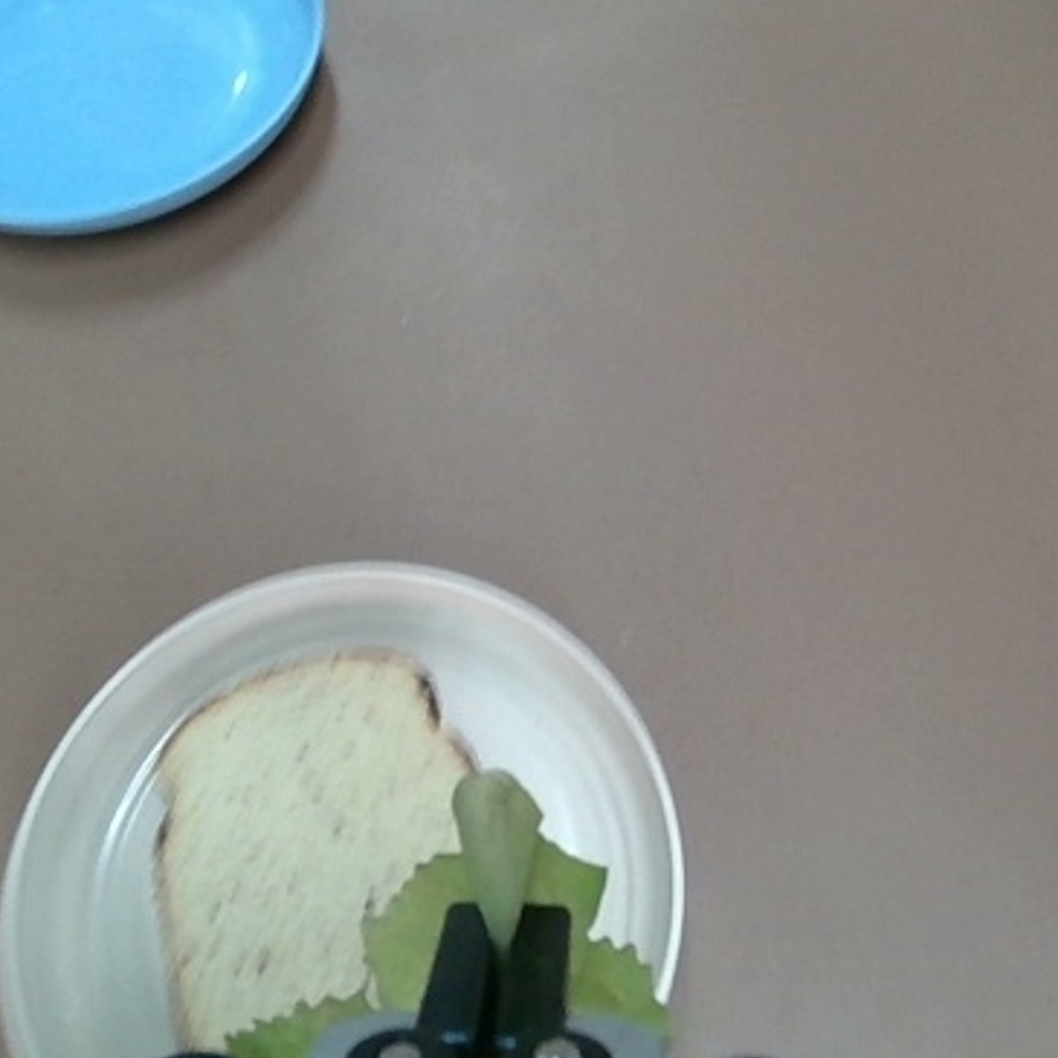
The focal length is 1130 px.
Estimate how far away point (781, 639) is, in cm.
38.4
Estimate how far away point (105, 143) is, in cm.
46.7
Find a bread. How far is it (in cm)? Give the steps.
Pixel: (311, 781)
Edges: (160, 896), (470, 765)
Size in pixels = √((470 - 160)² + (896 - 765)²) = 337 px
True size ≈ 9.8 cm
Depth = focal length · true size / size in pixels = 1130 · 9.8 / 337 = 32.9 cm
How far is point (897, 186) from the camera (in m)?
0.466
